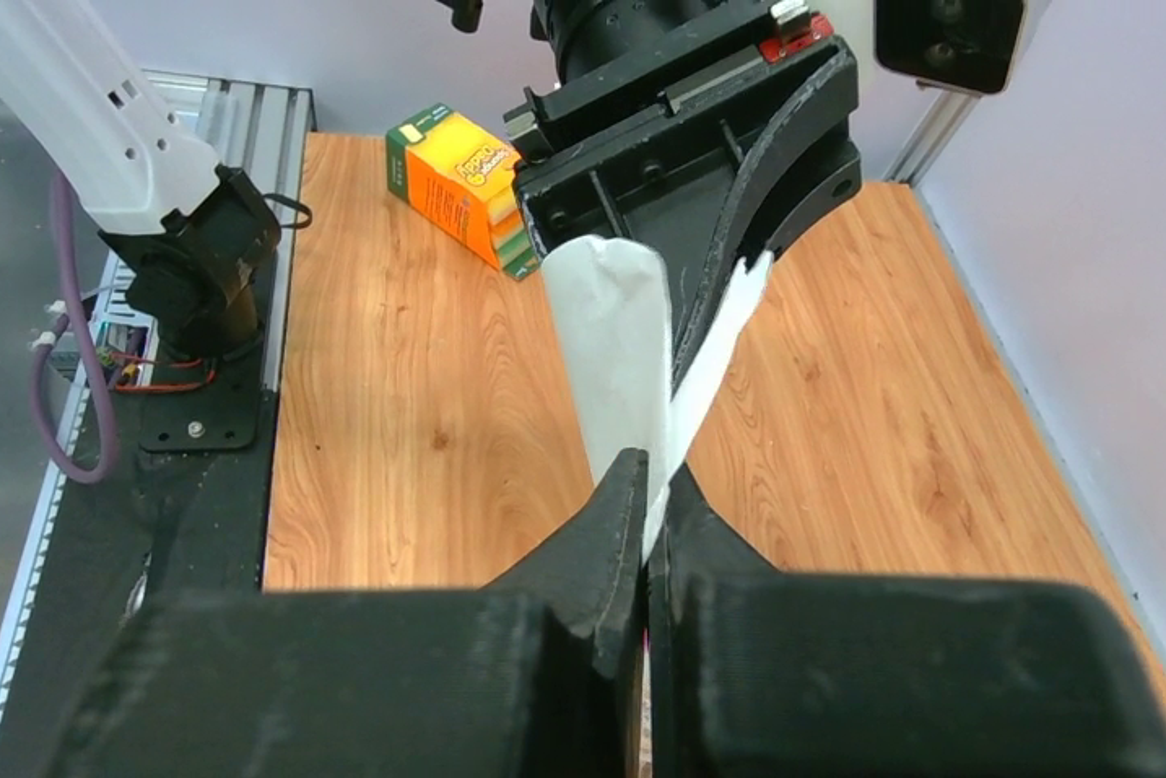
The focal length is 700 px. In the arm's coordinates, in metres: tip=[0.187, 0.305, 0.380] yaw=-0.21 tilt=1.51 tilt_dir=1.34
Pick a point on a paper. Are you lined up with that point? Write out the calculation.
Paper: pixel (623, 345)
Going straight down, the gripper lands at: (472, 746)
Gap right in the picture ≈ 0.001 m
Gap up in the picture ≈ 0.040 m
Picture right, in the arm's axes = (cos(yaw), sin(yaw)) = (cos(-0.21), sin(-0.21)) = (0.978, -0.208)
Picture up, in the arm's axes = (-sin(yaw), cos(yaw)) = (0.208, 0.978)
Move = gap right × picture right + gap up × picture up = 0.001 × (0.978, -0.208) + 0.040 × (0.208, 0.978) = (0.009, 0.039) m
New position = tip + move = (0.187, 0.305) + (0.009, 0.039) = (0.196, 0.344) m
Length of the move = √(0.009² + 0.039²) = 0.040 m
Lined up (within 0.02 m)? 0.040 ≥ 0.02, so no
